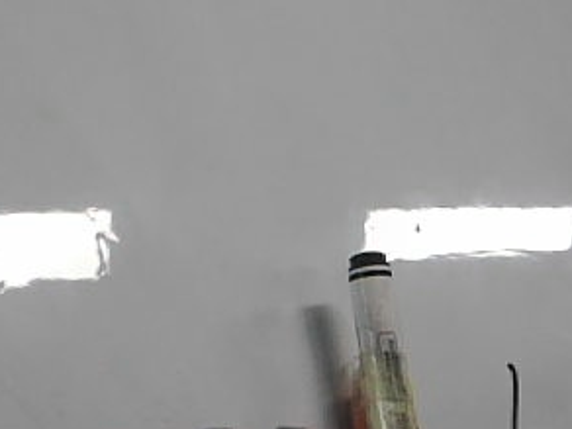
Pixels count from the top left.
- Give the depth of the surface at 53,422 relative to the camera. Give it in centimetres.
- 26.6 cm
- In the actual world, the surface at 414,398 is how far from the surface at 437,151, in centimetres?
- 11.9 cm
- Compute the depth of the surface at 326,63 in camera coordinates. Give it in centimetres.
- 39.9 cm
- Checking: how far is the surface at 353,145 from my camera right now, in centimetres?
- 39.1 cm
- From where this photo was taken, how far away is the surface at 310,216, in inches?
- 14.2 in
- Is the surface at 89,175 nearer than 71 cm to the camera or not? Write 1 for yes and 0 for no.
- 1
